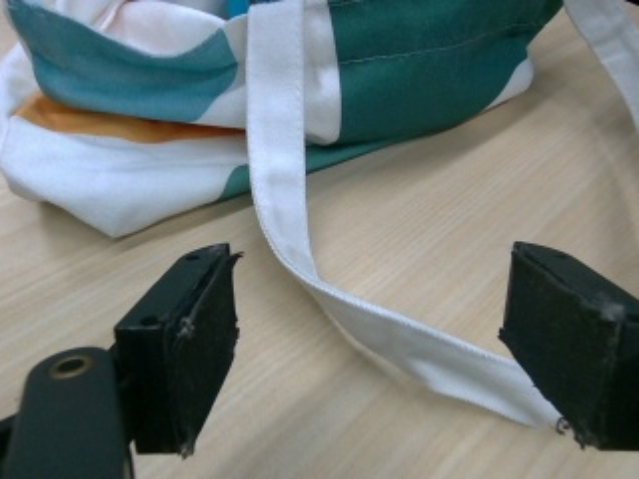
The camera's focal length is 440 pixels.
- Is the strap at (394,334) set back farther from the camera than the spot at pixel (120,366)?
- yes
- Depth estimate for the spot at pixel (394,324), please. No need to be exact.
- 14cm
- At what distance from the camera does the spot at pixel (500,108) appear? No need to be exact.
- 28cm
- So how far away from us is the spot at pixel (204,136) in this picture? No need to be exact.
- 22cm
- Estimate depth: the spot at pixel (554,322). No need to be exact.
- 8cm
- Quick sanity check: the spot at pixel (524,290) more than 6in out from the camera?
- no
